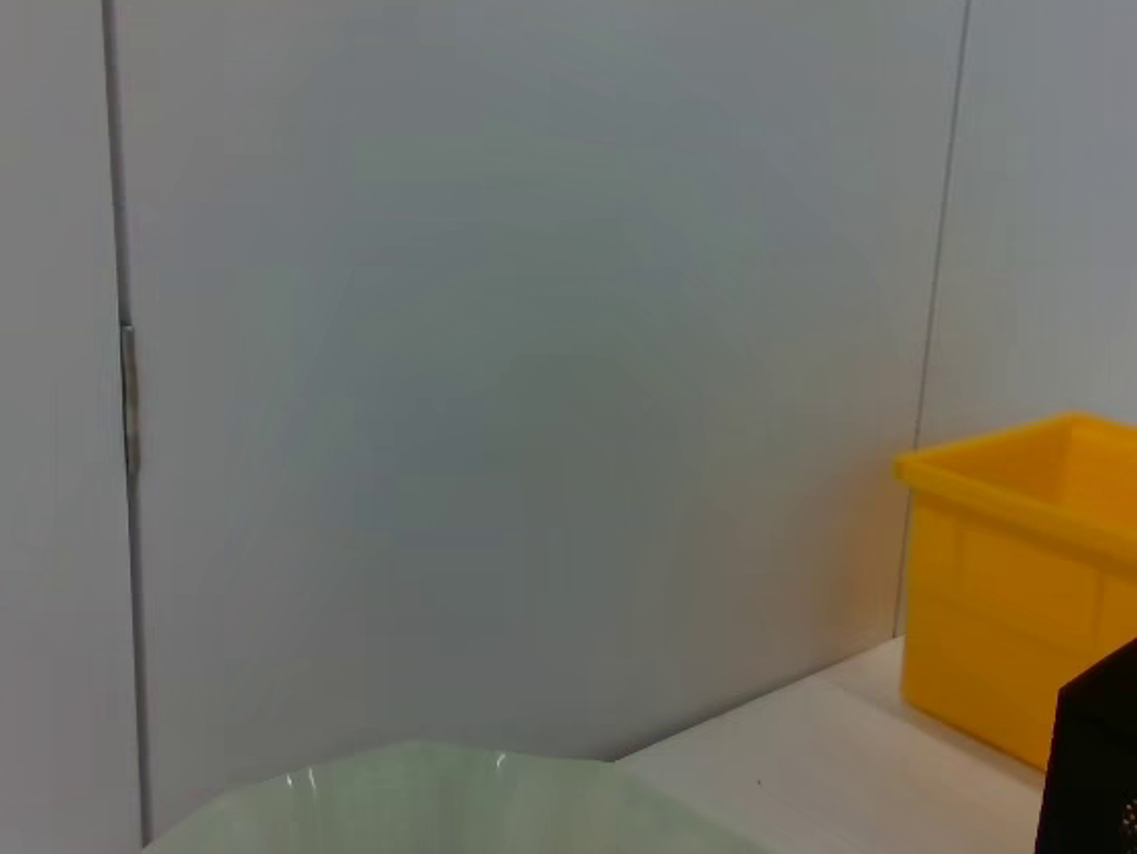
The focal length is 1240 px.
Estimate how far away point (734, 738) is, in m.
0.545
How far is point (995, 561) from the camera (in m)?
0.518
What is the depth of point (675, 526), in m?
0.523
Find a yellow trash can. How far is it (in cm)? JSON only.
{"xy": [1021, 577], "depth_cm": 50.9}
